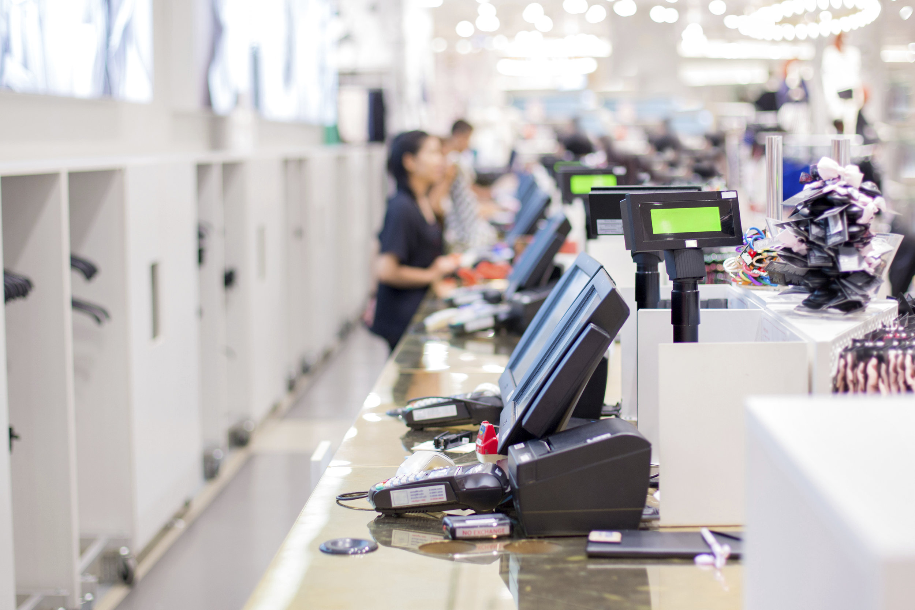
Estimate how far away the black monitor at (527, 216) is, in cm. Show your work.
Edges: (546, 192), (508, 244)
Physical span ≈ 35.4 cm
Apparent span = √((546 - 508)² + (244 - 192)²) = 64 px
Focal length ≈ 900 px
Depth = focal length · physical span / apparent span = 900 · 35.4 / 64 = 497.8 cm
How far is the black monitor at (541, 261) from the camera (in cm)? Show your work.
Edges: (562, 213), (509, 299)
Physical span ≈ 36.7 cm
Apparent span = √((562 - 509)² + (299 - 213)²) = 101 px
Depth = focal length · physical span / apparent span = 900 · 36.7 / 101 = 327.0 cm
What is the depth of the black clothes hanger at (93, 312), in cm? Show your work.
Edges: (72, 297), (109, 319)
Physical span ≈ 14.4 cm
Apparent span = √((109 - 72)² + (319 - 297)²) = 43 px
Depth = focal length · physical span / apparent span = 900 · 14.4 / 43 = 301.4 cm
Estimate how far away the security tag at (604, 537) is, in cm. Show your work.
Edges: (588, 536), (621, 537)
Physical span ≈ 5.0 cm
Apparent span = √((621 - 588)² + (537 - 536)²) = 33 px
Depth = focal length · physical span / apparent span = 900 · 5.0 / 33 = 136.4 cm
